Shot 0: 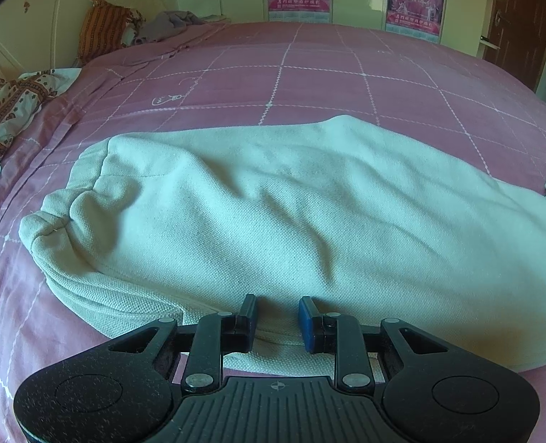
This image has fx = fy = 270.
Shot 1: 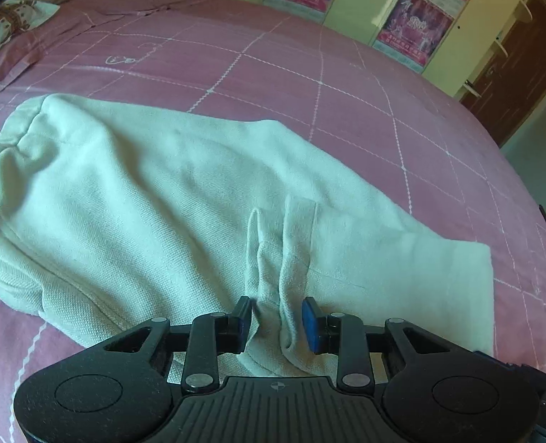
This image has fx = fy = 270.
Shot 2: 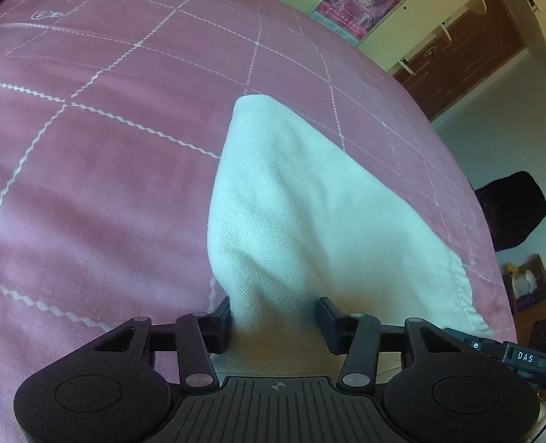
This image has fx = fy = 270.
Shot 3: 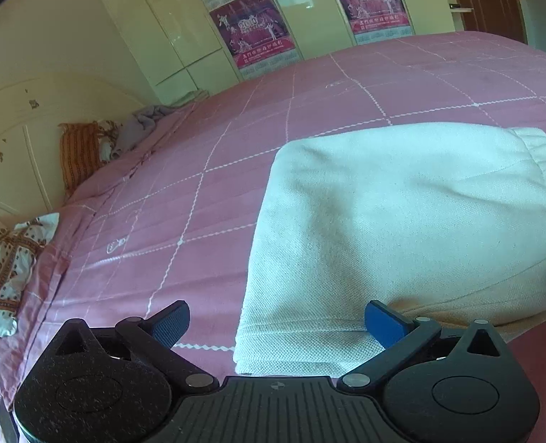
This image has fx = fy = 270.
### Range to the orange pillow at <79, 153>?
From the viewpoint of this photo, the orange pillow at <79, 153> is 0.844 meters away.

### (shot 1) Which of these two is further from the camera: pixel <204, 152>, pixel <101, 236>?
Comparing how far pixel <204, 152> and pixel <101, 236> are from the camera, the farther is pixel <204, 152>.

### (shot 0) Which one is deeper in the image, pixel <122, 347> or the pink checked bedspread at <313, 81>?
Of the pink checked bedspread at <313, 81> and pixel <122, 347>, the one farther from the camera is the pink checked bedspread at <313, 81>.

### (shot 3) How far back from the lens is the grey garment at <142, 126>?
Along the camera's viewing axis, the grey garment at <142, 126> is 1.012 meters out.

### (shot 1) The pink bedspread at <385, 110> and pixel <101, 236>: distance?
The distance from the pink bedspread at <385, 110> to pixel <101, 236> is 0.511 meters.

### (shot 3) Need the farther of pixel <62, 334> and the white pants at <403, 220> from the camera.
From the camera's viewpoint, the farther of pixel <62, 334> and the white pants at <403, 220> is the white pants at <403, 220>.

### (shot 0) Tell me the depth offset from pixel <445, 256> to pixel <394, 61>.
The depth of pixel <394, 61> exceeds that of pixel <445, 256> by 0.313 meters.

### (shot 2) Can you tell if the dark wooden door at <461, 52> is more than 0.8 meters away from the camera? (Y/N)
Y

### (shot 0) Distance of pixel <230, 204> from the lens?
The camera's distance to pixel <230, 204> comes out to 0.187 meters.

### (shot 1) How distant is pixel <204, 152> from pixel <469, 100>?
A straight line from pixel <469, 100> to pixel <204, 152> would be 2.771 meters long.

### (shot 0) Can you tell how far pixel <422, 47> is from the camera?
Pixel <422, 47> lies at roughly 0.761 meters from the camera.

